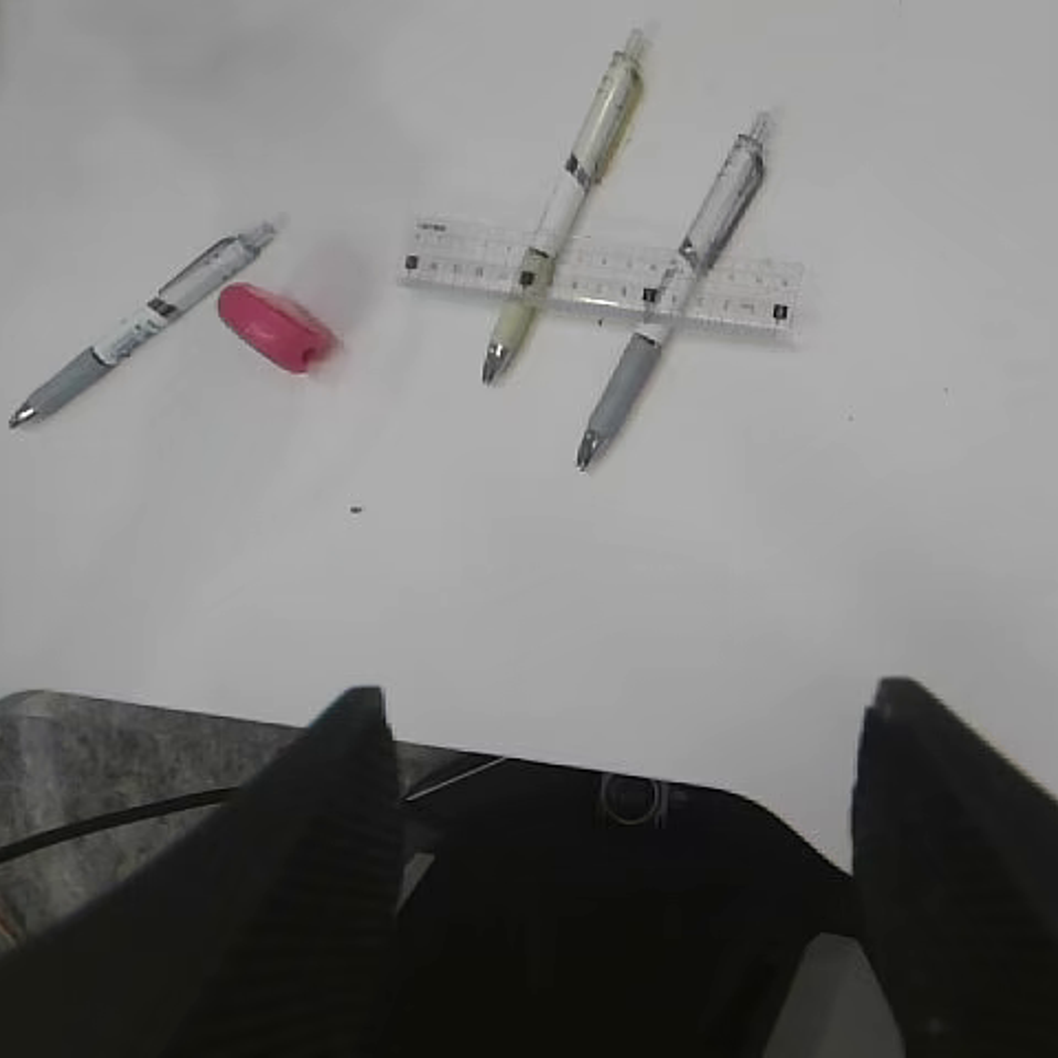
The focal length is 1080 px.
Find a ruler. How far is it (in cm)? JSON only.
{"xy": [609, 274], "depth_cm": 41.4}
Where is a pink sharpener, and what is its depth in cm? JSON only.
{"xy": [274, 327], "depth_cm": 42.3}
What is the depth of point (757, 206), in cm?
40.8
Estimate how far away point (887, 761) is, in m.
0.104
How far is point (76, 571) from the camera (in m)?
0.475
